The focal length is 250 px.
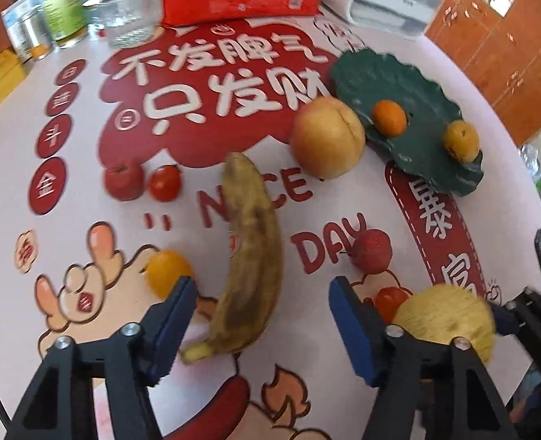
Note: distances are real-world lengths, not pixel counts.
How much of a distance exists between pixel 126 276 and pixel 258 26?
0.388 meters

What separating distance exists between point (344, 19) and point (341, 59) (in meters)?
0.234

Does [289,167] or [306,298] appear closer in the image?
[306,298]

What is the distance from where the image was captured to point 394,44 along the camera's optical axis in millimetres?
376

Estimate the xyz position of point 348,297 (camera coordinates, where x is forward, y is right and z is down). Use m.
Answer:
(0.100, 0.034, 0.033)

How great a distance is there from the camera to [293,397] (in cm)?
14.7

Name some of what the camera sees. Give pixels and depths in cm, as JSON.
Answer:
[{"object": "small red apple-like fruit", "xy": [124, 182], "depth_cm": 15.8}, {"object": "small orange citrus", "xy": [168, 271], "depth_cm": 14.2}, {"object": "bumpy red lychee-like fruit", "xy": [371, 251], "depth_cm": 16.9}, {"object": "cherry tomato", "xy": [166, 183], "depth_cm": 16.8}, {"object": "long brown-spotted banana", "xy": [251, 263], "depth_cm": 14.5}]

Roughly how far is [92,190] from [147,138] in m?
0.070

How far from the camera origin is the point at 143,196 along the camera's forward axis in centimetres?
18.2

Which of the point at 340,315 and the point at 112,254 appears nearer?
the point at 340,315

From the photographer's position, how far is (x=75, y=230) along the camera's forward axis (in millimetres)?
161

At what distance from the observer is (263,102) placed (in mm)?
238

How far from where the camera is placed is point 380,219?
21.1cm

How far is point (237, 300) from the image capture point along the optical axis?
139 millimetres

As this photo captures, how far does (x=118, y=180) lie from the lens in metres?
0.156

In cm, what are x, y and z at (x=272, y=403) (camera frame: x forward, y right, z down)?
(14.4, 0.3, 13.1)

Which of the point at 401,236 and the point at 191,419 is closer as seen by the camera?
the point at 191,419

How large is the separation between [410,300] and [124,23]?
446 mm
